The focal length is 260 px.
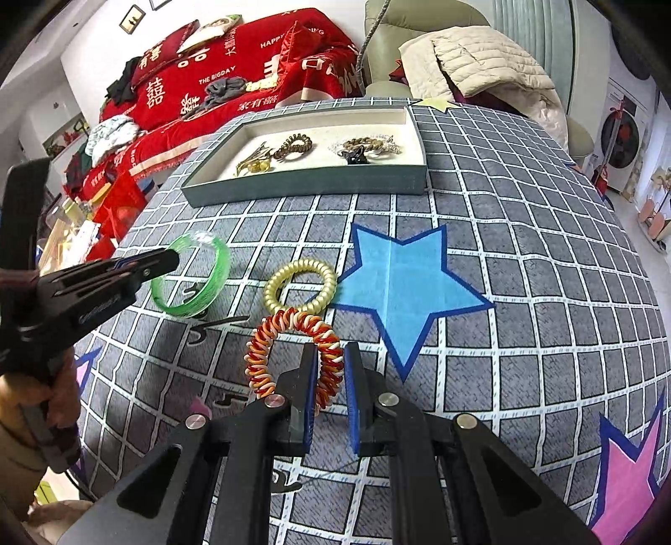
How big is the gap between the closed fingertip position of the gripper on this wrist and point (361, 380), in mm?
47

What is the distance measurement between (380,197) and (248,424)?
0.234m

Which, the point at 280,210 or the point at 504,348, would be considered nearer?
the point at 504,348

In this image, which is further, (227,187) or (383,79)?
(383,79)

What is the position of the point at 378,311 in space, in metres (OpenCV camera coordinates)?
(0.035, 0.017, 0.176)

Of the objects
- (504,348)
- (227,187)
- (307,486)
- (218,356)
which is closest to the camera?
(307,486)

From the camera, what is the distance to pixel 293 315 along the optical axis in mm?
132

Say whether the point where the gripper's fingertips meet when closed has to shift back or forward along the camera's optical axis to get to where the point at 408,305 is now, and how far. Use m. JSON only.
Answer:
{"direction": "forward", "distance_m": 0.045}

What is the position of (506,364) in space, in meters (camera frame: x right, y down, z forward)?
(0.119, 0.052, 0.136)

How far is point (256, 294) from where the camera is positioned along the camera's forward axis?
7.94 inches

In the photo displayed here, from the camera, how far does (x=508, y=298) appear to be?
16.2 cm

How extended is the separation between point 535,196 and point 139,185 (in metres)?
0.860

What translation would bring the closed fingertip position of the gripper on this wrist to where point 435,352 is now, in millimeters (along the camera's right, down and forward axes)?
(68, 6, 23)

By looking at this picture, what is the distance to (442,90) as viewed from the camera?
0.520m

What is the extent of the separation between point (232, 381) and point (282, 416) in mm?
109

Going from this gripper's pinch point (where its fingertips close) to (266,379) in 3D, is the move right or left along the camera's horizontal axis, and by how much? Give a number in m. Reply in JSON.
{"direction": "left", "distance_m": 0.033}

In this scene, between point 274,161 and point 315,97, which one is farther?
point 315,97

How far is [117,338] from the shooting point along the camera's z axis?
0.201 metres

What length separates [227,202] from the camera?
28.5 centimetres

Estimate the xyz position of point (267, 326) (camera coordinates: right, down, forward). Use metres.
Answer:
(-0.031, 0.021, 0.131)

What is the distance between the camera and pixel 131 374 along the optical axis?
0.174 metres

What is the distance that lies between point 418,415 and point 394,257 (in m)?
0.150

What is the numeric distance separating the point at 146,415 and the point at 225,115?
130.2 centimetres

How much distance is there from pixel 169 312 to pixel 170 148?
1.466 meters

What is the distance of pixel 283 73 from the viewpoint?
901 millimetres

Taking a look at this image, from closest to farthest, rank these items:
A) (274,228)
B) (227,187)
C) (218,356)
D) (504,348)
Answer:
(504,348) < (218,356) < (274,228) < (227,187)

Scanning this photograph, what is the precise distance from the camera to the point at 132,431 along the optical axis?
0.144 m
